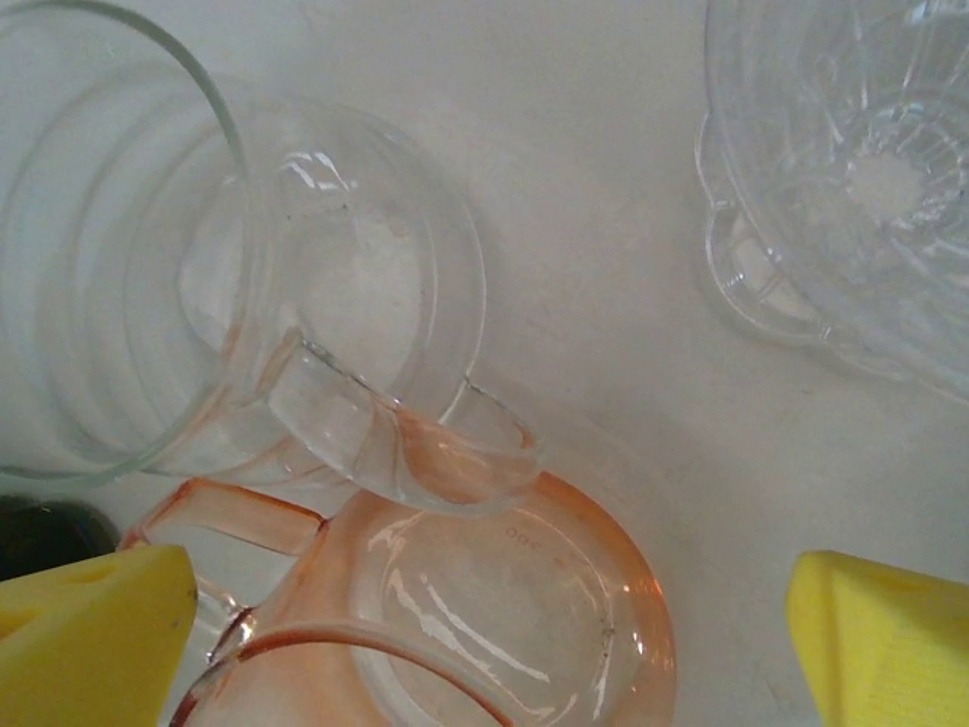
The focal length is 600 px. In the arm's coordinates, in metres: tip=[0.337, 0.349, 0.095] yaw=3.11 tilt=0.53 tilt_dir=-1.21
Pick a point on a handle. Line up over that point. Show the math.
Handle: pixel (470, 461)
Going straight down, the gripper lands at: (548, 485)
Gap right in the image ≈ -0.022 m
Gap up in the image ≈ 0.007 m
Image right, in the arm's axes = (cos(yaw), sin(yaw)) = (cos(3.11), sin(3.11)) = (-1.000, 0.032)
Image up, in the arm's axes = (-sin(yaw), cos(yaw)) = (-0.032, -1.000)
Move = gap right × image right + gap up × image up = -0.022 × (-1.000, 0.032) + 0.007 × (-0.032, -1.000) = (0.022, -0.008) m
Goal = tip + move = (0.337, 0.349) + (0.022, -0.008) = (0.359, 0.341) m
Distance to move = √(0.022² + (-0.008)²) = 0.023 m
Lined up before the move (within 0.02 m)? 0.023 ≥ 0.02, so no
